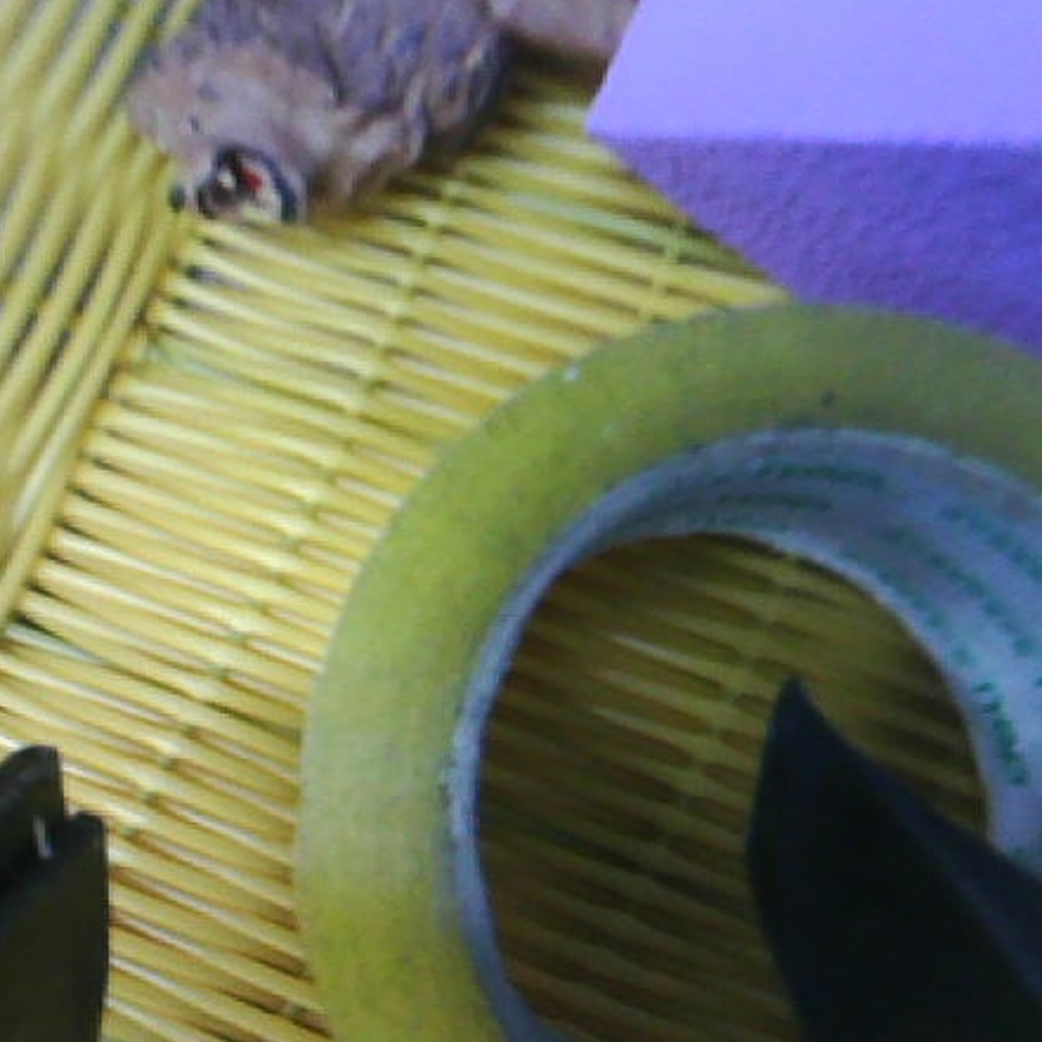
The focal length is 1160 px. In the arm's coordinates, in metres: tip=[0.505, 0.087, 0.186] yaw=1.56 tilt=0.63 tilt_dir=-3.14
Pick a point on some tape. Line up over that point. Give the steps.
Tape: at (910, 454)
Going straight down, the gripper lands at: (426, 823)
Gap right in the image: about 0.053 m
Gap up in the image: about 0.038 m
Image right, in the arm's axes = (cos(yaw), sin(yaw)) = (cos(1.56), sin(1.56)) = (0.011, 1.000)
Image up, in the arm's axes = (-sin(yaw), cos(yaw)) = (-1.000, 0.011)
Move = gap right * image right + gap up * image up = 0.053 * (0.011, 1.000) + 0.038 * (-1.000, 0.011) = (-0.037, 0.053) m
New position = tip + move = (0.505, 0.087) + (-0.037, 0.053) = (0.468, 0.140) m
Length of the move = sqrt((-0.037)^2 + 0.053^2) = 0.065 m
Already lined up (within 0.02 m)? 0.065 >= 0.02, so no
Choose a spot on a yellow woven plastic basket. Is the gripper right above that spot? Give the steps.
Yellow woven plastic basket: at (29, 454)
Going straight down, the gripper lands at: (426, 823)
Gap right in the image: about -0.059 m
Gap up in the image: about 0.053 m
Image right, in the arm's axes = (cos(yaw), sin(yaw)) = (cos(1.56), sin(1.56)) = (0.011, 1.000)
Image up, in the arm's axes = (-sin(yaw), cos(yaw)) = (-1.000, 0.011)
Move = gap right * image right + gap up * image up = -0.059 * (0.011, 1.000) + 0.053 * (-1.000, 0.011) = (-0.054, -0.058) m
New position = tip + move = (0.505, 0.087) + (-0.054, -0.058) = (0.451, 0.029) m
Length of the move = sqrt((-0.054)^2 + (-0.058)^2) = 0.079 m
Lined up (within 0.02 m)? 0.079 >= 0.02, so no
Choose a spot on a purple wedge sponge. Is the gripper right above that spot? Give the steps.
Purple wedge sponge: at (927, 140)
Going straight down, the gripper lands at: (426, 823)
Gap right in the image: about 0.049 m
Gap up in the image: about 0.063 m
Image right, in the arm's axes = (cos(yaw), sin(yaw)) = (cos(1.56), sin(1.56)) = (0.011, 1.000)
Image up, in the arm's axes = (-sin(yaw), cos(yaw)) = (-1.000, 0.011)
Move = gap right * image right + gap up * image up = 0.049 * (0.011, 1.000) + 0.063 * (-1.000, 0.011) = (-0.062, 0.050) m
New position = tip + move = (0.505, 0.087) + (-0.062, 0.050) = (0.443, 0.137) m
Length of the move = sqrt((-0.062)^2 + 0.050^2) = 0.080 m
Lined up (within 0.02 m)? 0.080 >= 0.02, so no
